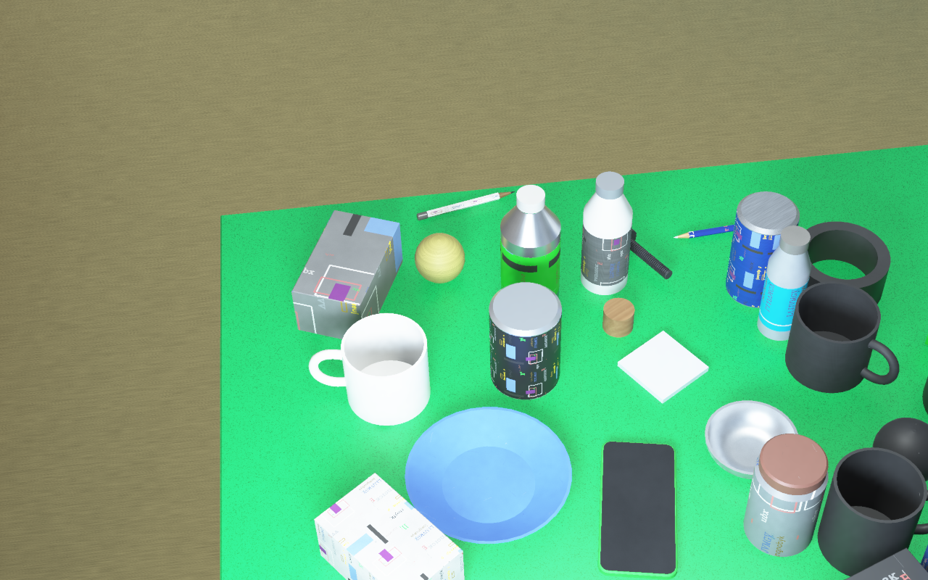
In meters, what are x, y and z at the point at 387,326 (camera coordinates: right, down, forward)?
(-0.080, 0.038, 1.505)

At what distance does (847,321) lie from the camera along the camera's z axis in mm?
1533

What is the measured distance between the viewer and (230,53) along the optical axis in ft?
9.604

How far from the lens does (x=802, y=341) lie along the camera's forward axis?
4.840ft

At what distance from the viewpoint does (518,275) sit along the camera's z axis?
1.547 m

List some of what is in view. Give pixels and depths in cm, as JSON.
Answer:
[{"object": "jar", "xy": [786, 494], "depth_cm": 129.7}, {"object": "tile", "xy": [663, 367], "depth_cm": 152.6}]

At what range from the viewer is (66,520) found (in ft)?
7.088

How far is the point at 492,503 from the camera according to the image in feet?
4.646

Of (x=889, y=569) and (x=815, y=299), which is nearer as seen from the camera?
(x=889, y=569)

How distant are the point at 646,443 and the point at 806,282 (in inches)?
9.52

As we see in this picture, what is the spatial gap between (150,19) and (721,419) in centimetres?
193.6

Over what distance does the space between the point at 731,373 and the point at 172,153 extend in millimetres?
1502

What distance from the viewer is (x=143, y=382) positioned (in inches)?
92.11

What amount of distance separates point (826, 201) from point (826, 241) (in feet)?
0.341

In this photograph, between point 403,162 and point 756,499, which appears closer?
point 756,499

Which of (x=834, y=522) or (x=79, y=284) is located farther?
(x=79, y=284)

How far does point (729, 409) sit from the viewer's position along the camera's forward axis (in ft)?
4.799

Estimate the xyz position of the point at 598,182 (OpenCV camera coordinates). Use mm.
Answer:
(142, -114, 1515)
